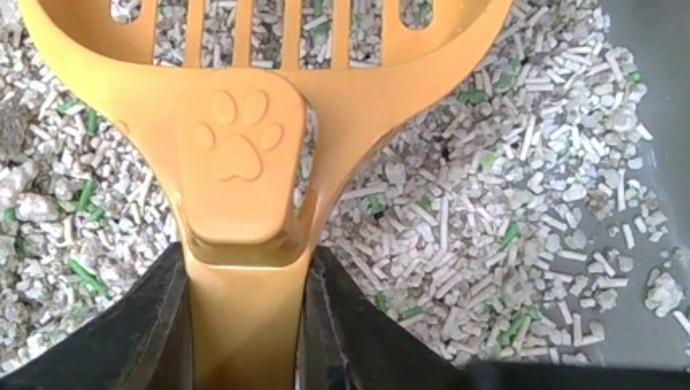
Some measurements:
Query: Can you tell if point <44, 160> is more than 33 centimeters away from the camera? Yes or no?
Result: No.
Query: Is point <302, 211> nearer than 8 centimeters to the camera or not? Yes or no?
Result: No.
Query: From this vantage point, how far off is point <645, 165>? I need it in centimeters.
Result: 19.8 centimeters.
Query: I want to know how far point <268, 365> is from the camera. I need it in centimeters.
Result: 11.9 centimeters.
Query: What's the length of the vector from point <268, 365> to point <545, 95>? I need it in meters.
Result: 0.119 meters.
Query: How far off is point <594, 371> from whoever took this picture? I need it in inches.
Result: 1.5 inches.
